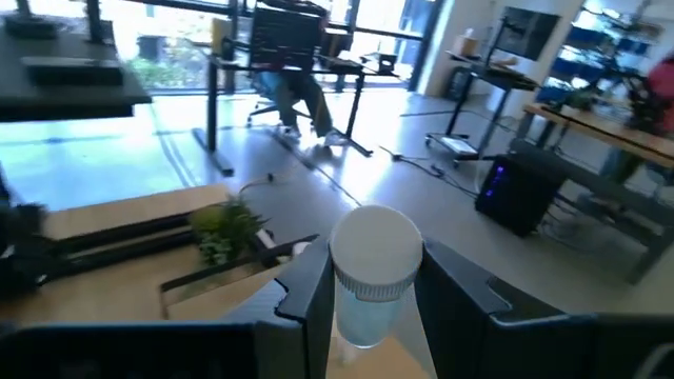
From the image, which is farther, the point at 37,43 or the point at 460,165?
the point at 460,165

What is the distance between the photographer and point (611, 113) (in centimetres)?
263.2

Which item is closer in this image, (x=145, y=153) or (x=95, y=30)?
(x=95, y=30)

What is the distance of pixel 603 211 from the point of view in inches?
99.98

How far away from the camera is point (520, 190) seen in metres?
2.46

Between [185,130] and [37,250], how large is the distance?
263.1 centimetres

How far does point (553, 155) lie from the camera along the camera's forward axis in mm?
2511

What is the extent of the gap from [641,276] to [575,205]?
0.60 meters

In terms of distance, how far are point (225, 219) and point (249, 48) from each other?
1804 mm

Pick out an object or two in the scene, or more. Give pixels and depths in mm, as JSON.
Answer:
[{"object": "white cap", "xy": [371, 276], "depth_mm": 89}]

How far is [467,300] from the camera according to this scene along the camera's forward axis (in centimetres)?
6.6

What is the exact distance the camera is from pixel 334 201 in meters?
2.43

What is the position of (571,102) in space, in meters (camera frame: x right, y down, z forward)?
(1.767, -0.680, 2.634)

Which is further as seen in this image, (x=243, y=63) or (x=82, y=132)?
(x=82, y=132)

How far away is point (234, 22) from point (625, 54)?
3.97 m

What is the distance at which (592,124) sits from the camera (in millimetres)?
2330

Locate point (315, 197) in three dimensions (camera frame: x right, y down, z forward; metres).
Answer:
(-0.203, 0.052, 2.420)

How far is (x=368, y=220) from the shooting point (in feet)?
0.32
